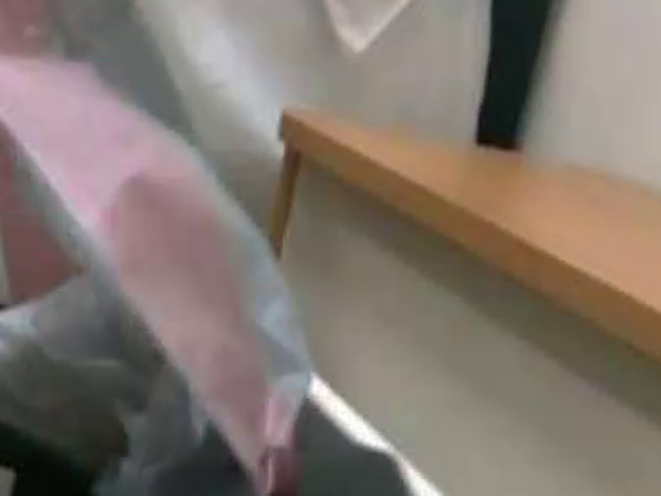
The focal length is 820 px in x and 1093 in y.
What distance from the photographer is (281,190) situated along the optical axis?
0.499 meters

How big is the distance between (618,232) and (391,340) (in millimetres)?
117

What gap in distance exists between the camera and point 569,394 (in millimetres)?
345

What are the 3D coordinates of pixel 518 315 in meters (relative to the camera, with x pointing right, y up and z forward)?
(0.078, -0.022, 0.364)

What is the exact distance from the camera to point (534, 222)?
1.277 feet

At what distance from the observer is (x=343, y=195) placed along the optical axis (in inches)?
18.00

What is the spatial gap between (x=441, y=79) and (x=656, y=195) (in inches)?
6.76

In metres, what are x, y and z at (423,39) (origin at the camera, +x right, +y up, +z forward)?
(0.065, 0.115, 0.643)

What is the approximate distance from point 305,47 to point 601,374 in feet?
1.024

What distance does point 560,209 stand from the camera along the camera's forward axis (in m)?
0.452

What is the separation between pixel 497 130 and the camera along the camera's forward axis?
73.1 centimetres

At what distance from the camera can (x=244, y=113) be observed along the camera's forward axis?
554 mm

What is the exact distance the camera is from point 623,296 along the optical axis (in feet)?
1.010

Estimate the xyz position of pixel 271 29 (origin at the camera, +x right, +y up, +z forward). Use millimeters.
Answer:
(-42, 110, 568)

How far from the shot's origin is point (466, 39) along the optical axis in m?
0.683
